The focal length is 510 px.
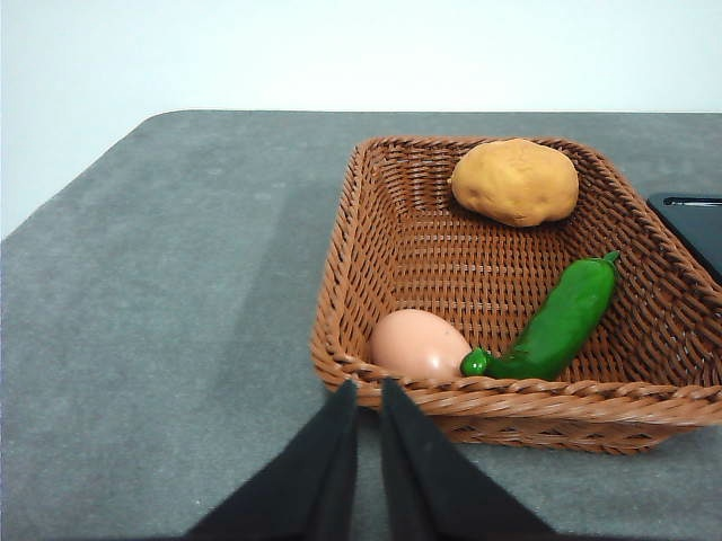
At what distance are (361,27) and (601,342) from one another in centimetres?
51.6

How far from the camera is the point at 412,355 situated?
239mm

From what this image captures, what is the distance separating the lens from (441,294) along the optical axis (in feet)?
1.118

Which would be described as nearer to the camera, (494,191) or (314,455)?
(314,455)

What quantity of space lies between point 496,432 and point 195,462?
14.0cm

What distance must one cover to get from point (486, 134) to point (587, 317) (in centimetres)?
40.2

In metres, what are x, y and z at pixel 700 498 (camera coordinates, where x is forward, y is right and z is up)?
(0.228, 0.147, -0.102)

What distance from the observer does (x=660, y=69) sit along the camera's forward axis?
26.68 inches

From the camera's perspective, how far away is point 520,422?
219 millimetres

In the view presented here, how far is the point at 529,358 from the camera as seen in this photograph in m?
0.249

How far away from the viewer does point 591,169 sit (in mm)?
391

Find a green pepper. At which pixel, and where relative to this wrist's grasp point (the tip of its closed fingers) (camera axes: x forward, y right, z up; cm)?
[561,321], offset (14.7, 10.0, 0.3)

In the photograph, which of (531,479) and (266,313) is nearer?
(531,479)

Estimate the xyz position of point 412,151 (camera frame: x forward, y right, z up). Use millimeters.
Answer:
(431, 36, 101)

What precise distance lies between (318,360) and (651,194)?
413mm

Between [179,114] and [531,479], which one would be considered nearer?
[531,479]

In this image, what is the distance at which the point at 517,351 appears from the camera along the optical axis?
0.255m

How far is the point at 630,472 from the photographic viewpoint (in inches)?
9.43

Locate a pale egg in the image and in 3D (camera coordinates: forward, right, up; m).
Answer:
[417,344], at (0.243, 0.023, -0.035)
